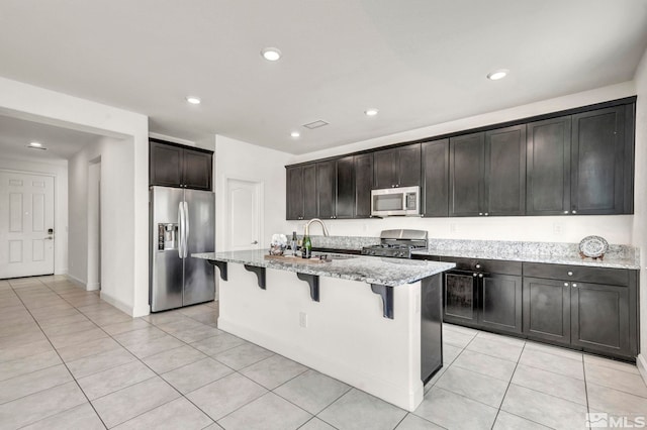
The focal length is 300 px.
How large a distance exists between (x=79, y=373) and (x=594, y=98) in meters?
5.65

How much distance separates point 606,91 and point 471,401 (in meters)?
3.41

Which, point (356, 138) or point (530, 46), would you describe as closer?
point (530, 46)

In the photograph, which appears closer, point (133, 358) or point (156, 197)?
point (133, 358)

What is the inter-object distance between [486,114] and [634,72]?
1.36 m

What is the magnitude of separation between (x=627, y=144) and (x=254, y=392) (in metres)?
4.05

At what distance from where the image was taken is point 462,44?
94.6 inches

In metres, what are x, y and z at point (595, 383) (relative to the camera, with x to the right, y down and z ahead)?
(2.15, 1.33, 2.39)

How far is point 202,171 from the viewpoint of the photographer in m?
5.00

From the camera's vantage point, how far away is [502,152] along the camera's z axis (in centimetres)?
364

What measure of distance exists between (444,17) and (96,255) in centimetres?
657

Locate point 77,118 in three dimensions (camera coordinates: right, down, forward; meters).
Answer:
(-2.83, -1.11, 3.47)

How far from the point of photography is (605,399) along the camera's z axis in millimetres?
2174

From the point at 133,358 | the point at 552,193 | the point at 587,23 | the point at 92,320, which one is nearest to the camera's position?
the point at 587,23

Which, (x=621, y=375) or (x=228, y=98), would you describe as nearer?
(x=621, y=375)

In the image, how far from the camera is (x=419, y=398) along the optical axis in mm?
2111

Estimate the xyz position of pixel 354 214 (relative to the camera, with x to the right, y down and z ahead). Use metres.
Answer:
(0.52, -0.01, 5.06)

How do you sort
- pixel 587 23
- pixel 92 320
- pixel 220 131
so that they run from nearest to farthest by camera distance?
pixel 587 23
pixel 92 320
pixel 220 131

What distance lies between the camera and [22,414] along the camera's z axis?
6.58ft

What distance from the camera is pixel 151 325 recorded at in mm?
3750

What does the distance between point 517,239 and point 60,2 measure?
189 inches

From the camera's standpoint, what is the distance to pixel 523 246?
12.1 feet

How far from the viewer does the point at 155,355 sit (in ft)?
9.45
